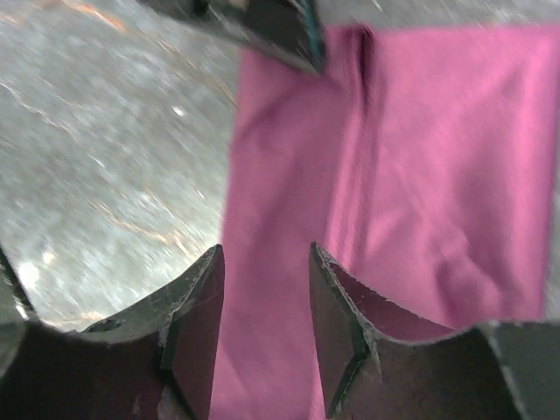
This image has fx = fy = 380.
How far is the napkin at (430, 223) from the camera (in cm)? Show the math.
Actual size ≈ 16.7 cm
Endpoints: (224, 211), (549, 231)
Apparent size = √((549 - 224)² + (231 - 211)²) = 326 px
Depth = focal length × actual size / apparent size = 380 × 16.7 / 326 = 19.5 cm
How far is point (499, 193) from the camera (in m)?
0.187
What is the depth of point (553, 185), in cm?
18.2
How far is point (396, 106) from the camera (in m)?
0.206
